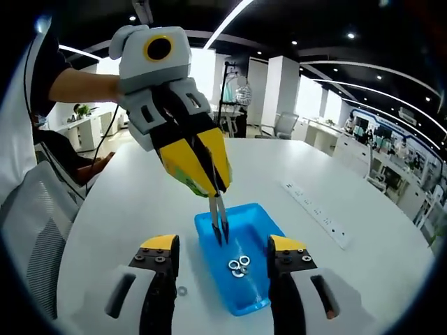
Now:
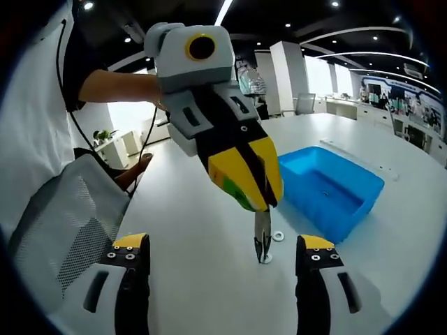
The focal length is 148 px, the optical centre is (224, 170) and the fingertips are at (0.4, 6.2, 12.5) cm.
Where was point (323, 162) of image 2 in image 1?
[258, 222]
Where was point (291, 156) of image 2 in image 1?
[232, 211]
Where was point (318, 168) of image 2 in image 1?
[255, 226]
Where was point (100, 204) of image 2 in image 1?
[54, 211]
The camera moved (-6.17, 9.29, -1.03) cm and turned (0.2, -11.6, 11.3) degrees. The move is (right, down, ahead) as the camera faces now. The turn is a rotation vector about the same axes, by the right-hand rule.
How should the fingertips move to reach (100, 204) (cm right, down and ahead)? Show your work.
In image 1: (54, 211)
Lens distortion: too large to triangulate
Depth by eye ≈ 21.2 cm
Right of the camera ≈ -24.6 cm
Down from the camera ≈ 6.8 cm
From the fingertips = (right, down, depth) - fingertips = (-24.6, 6.8, 21.2) - (0.4, 6.2, 12.5) = (-25.0, 0.6, 8.7) cm
If I closed now, would that point be between the fingertips? no
